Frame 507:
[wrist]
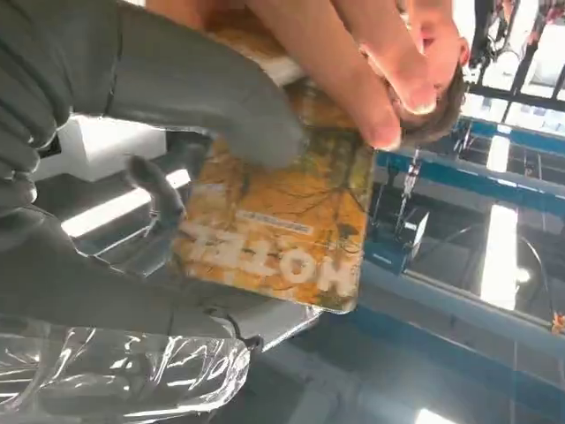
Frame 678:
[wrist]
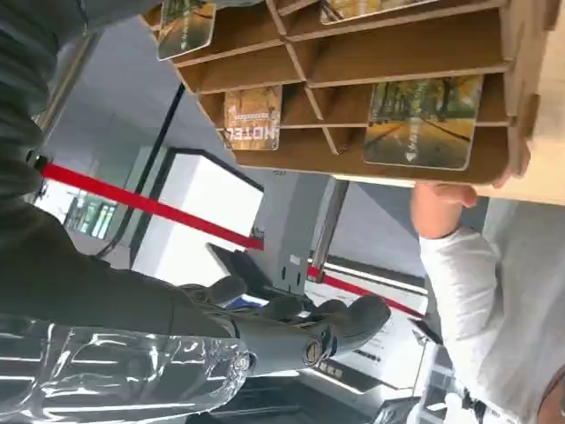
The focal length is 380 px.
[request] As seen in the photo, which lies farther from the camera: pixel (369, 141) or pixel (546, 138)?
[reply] pixel (546, 138)
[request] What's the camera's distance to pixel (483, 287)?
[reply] 2.0 ft
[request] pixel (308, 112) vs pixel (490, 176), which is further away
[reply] pixel (308, 112)
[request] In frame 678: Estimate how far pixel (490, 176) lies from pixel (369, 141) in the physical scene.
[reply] 0.2 ft
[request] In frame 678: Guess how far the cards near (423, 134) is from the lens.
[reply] 0.6 ft
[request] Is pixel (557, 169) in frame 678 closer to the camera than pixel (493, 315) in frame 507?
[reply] yes
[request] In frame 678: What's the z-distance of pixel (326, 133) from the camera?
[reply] 0.7 ft
